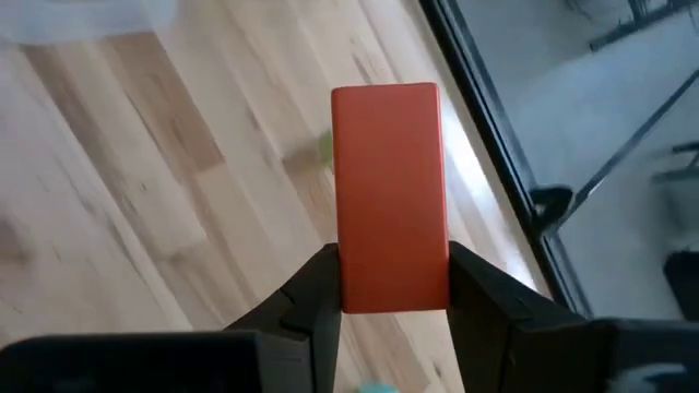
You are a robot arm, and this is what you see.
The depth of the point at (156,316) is 0.27 m.
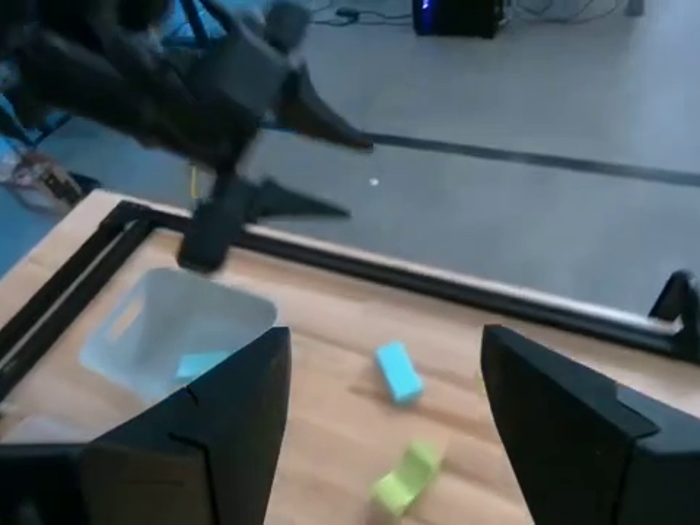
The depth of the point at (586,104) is 2.13 m.
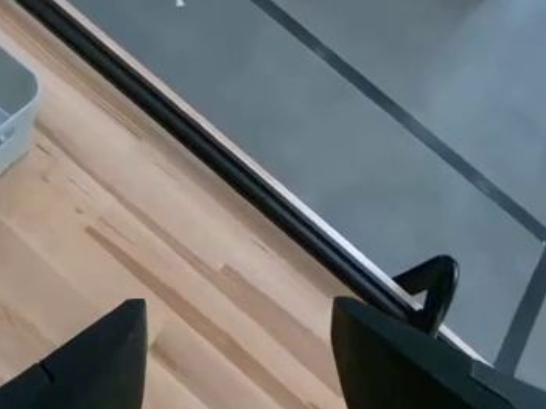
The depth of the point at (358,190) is 1.77 m.
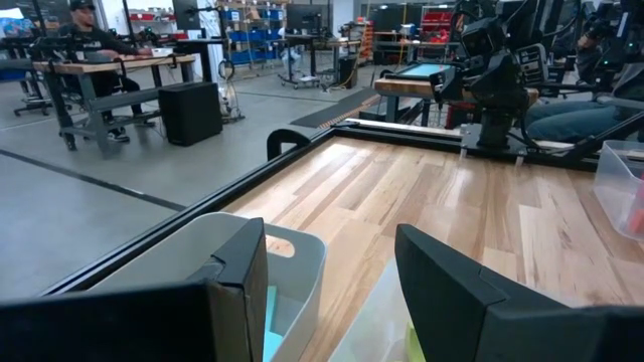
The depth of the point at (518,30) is 0.54 m.
